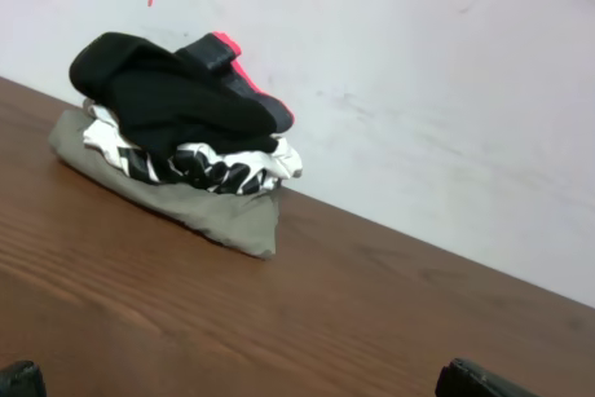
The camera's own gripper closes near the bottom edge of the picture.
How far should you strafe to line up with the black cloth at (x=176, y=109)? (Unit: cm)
left by 6.7 cm
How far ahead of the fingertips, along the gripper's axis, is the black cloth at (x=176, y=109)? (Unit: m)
about 0.360 m
